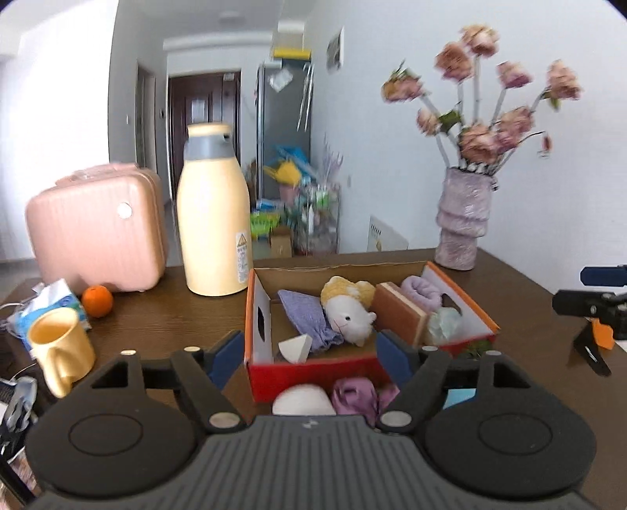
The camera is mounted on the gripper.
depth at the box at x=314, y=369 (cm): 29
pixel x=223, y=303 distance from lens (cm): 51
the table at x=157, y=314 distance from viewpoint (cm): 46
lens-to-pixel x=296, y=113 distance (cm): 278
